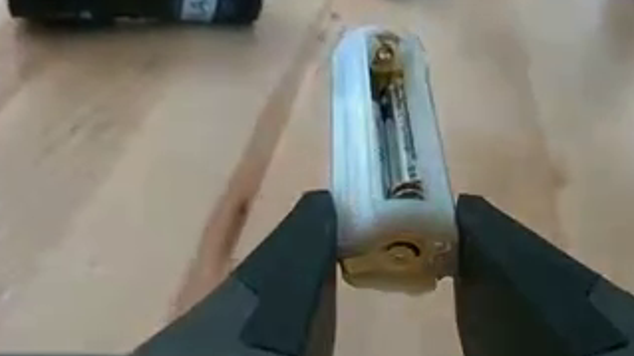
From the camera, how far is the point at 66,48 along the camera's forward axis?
0.241 metres

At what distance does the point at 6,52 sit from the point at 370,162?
0.602 ft

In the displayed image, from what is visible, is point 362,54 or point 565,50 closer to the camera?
point 362,54

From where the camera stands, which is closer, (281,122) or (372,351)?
(372,351)

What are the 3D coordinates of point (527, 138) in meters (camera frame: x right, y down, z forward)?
(0.080, -0.015, 0.242)

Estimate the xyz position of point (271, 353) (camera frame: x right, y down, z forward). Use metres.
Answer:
(-0.004, 0.016, 0.060)

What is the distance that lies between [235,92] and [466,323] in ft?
0.525

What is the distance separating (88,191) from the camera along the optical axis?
18.9cm

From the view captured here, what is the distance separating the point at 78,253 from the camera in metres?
0.172

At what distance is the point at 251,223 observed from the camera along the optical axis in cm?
18.9

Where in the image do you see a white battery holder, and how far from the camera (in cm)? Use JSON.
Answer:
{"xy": [388, 156], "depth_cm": 10.5}

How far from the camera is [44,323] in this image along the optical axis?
15.6cm

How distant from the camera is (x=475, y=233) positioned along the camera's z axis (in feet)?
0.295

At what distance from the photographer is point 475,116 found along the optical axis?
0.814 ft

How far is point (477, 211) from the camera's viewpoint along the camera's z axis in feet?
0.323

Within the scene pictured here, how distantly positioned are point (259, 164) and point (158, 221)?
0.040 m

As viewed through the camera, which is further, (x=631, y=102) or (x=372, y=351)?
(x=631, y=102)

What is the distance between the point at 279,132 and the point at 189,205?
0.047m
